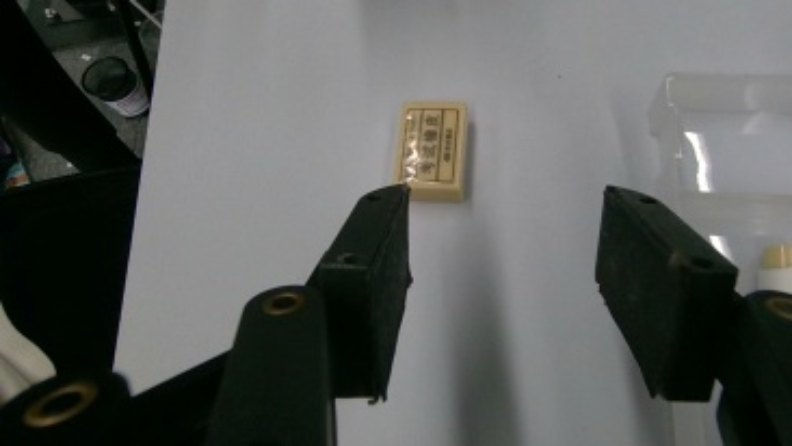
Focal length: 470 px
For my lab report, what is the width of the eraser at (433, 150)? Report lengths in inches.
roughly 0.9in
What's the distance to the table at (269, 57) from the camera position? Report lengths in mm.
roughly 193mm
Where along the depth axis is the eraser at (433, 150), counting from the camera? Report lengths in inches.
roughly 6.2in
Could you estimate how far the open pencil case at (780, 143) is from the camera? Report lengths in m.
roughly 0.163m
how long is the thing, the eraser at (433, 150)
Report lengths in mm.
roughly 34mm
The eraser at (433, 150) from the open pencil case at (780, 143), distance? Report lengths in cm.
roughly 12.1cm
